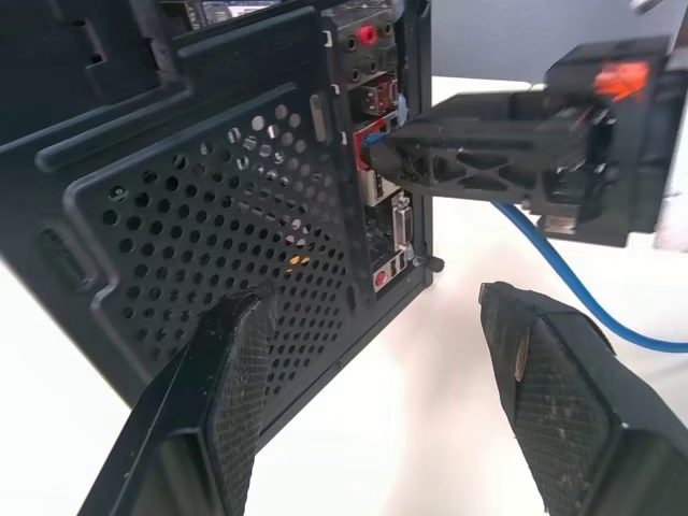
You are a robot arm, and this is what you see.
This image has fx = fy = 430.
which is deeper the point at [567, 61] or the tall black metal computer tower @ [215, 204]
I'd go with the tall black metal computer tower @ [215, 204].
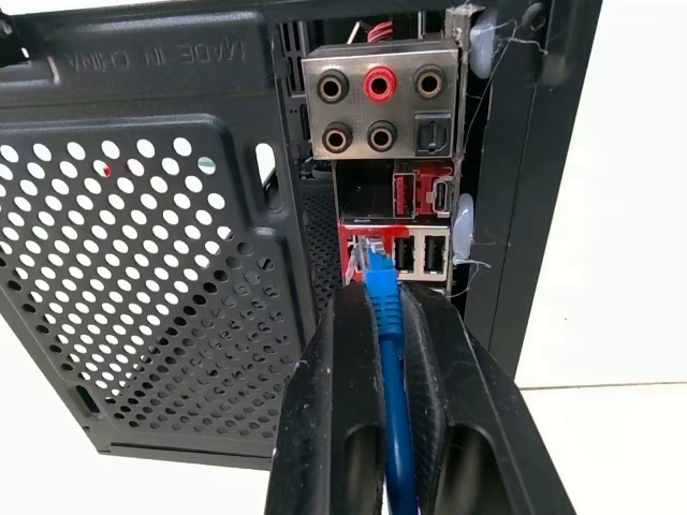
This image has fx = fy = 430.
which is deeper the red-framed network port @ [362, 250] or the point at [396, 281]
I'd go with the red-framed network port @ [362, 250].
